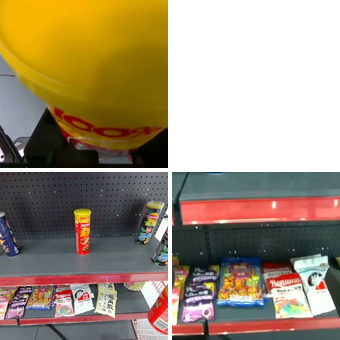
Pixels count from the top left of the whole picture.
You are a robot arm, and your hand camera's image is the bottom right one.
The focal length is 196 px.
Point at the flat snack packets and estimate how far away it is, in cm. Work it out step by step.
Location: (243, 285)
Endpoints: (219, 282), (262, 282)
Size in the image = 262 - 219 = 43 px
Real size ~ 15.5 cm
Distance = focal length * real size / size in the image = 196 * 15.5 / 43 = 70.7 cm
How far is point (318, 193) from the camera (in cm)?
34.7
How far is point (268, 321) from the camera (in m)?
0.635
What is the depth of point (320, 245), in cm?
78.8
